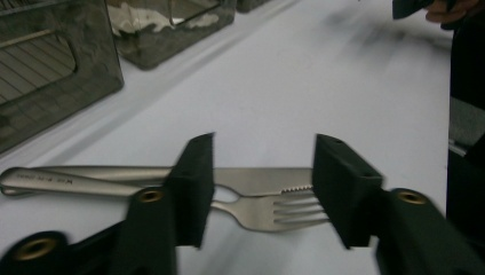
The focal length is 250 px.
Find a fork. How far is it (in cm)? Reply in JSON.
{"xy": [270, 213], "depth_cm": 15.7}
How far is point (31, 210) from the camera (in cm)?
14.0
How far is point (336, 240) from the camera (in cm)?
15.4
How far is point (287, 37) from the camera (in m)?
0.315
